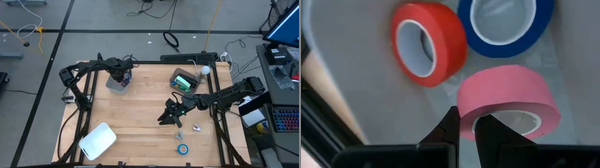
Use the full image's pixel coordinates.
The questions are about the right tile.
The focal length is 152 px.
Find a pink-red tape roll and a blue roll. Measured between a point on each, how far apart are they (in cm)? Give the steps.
Pink-red tape roll: at (506, 93), depth: about 7.7 cm
Blue roll: at (504, 23), depth: about 11.1 cm
Offset across the image: about 5.1 cm
Depth offset = 11.1 - 7.7 = 3.4 cm
Distance = sqrt(offset across the image^2 + depth offset^2) = sqrt(5.1^2 + 3.4^2) = 6.1 cm
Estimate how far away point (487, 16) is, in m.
0.113
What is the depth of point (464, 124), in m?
0.093
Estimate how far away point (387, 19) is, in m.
0.107
